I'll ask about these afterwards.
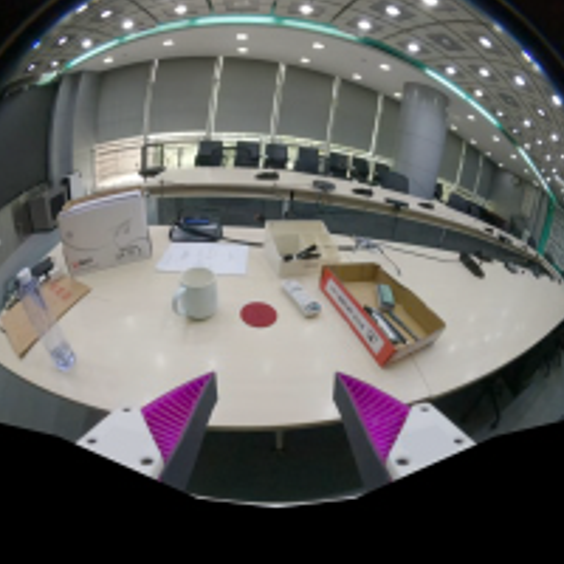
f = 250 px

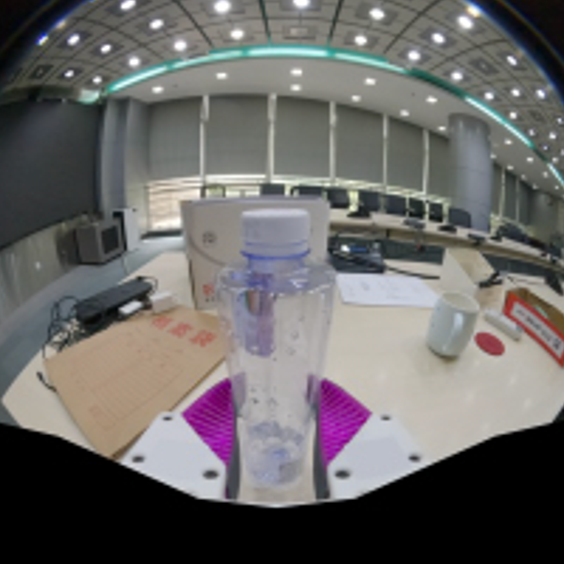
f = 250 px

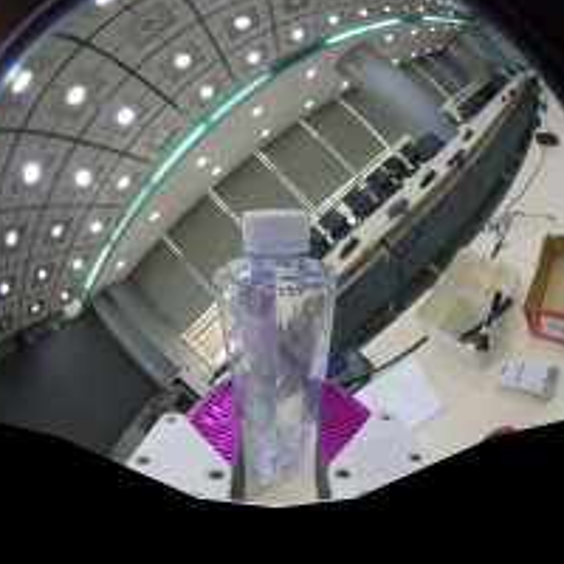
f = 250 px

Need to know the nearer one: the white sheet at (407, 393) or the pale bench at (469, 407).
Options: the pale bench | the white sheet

the pale bench

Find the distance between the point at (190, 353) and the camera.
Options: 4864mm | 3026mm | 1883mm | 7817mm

4864mm

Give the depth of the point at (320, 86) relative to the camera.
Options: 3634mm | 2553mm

3634mm

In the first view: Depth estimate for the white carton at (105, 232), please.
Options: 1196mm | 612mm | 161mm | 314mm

612mm

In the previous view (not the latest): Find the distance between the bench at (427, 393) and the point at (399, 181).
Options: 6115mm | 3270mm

6115mm

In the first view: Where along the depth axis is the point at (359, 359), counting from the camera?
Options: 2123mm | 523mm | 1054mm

523mm

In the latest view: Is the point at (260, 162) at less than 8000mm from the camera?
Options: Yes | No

Yes

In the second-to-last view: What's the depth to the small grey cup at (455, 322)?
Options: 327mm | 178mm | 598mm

327mm

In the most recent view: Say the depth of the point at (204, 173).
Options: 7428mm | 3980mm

3980mm

